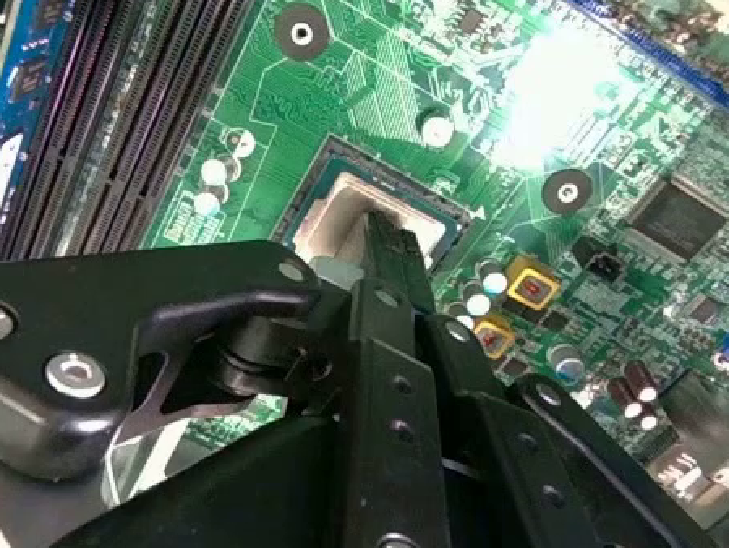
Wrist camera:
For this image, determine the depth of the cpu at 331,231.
162 mm
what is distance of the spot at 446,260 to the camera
170 mm
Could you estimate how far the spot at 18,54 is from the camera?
117 mm
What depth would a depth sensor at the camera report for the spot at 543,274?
167 mm
